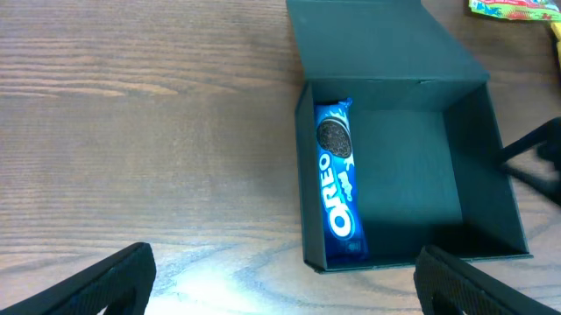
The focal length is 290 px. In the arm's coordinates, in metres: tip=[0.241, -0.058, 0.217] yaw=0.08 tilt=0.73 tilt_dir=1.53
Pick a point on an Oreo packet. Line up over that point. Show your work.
Oreo packet: at (345, 240)
Spot straight below the gripper: (258, 242)
Gap right in the picture ≈ 0.076 m
Gap up in the picture ≈ 0.004 m
Picture right, in the arm's axes = (cos(yaw), sin(yaw)) = (cos(0.08), sin(0.08)) = (0.997, 0.080)
Picture up, in the arm's axes = (-sin(yaw), cos(yaw)) = (-0.080, 0.997)
Move = gap right · picture right + gap up · picture up = 0.076 · (0.997, 0.080) + 0.004 · (-0.080, 0.997) = (0.075, 0.010) m
Target = tip + move = (0.241, -0.058) + (0.075, 0.010) = (0.316, -0.048) m
Length of the move = √(0.075² + 0.010²) = 0.076 m
Lined up to begin with (within 0.02 m)? 0.076 ≥ 0.02, so no
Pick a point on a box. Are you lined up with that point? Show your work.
Box: at (382, 57)
Spot straight below the gripper: (258, 242)
Gap right in the picture ≈ 0.121 m
Gap up in the picture ≈ 0.190 m
Picture right, in the arm's axes = (cos(yaw), sin(yaw)) = (cos(0.08), sin(0.08)) = (0.997, 0.080)
Picture up, in the arm's axes = (-sin(yaw), cos(yaw)) = (-0.080, 0.997)
Move = gap right · picture right + gap up · picture up = 0.121 · (0.997, 0.080) + 0.190 · (-0.080, 0.997) = (0.105, 0.199) m
Target = tip + move = (0.241, -0.058) + (0.105, 0.199) = (0.346, 0.141) m
Length of the move = √(0.105² + 0.199²) = 0.225 m
Lined up (within 0.02 m)? 0.225 ≥ 0.02, so no
